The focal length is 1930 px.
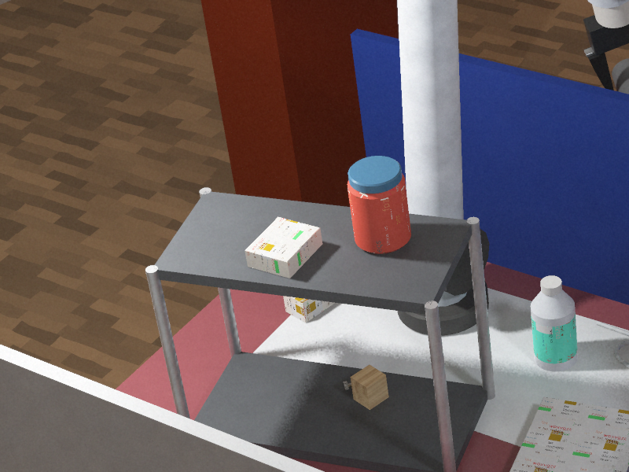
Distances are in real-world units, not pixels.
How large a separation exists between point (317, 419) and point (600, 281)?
65.0 cm

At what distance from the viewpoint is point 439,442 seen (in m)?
2.68

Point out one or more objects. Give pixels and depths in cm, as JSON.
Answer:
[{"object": "bottle", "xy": [553, 326], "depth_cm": 274.5}, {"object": "block", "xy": [369, 387], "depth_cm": 273.0}]

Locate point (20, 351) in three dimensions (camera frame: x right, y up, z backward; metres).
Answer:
(-0.623, -0.244, -4.089)

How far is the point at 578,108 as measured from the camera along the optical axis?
9.784 ft

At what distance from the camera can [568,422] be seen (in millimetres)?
2656

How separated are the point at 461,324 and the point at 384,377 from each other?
197 mm

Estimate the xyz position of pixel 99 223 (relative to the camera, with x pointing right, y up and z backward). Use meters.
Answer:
(-0.496, 0.030, -4.444)

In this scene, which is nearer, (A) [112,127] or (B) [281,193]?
(B) [281,193]

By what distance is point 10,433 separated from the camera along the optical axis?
2.42 metres

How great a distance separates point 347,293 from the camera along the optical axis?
2492 mm

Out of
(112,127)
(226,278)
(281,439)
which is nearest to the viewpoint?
(226,278)

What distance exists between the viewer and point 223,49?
383.5cm

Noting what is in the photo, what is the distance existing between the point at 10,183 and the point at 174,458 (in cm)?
249.7

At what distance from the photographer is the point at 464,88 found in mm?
3102

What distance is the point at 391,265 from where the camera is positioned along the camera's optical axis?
8.300 feet

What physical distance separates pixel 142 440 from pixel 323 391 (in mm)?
591

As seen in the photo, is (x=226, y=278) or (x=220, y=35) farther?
(x=220, y=35)
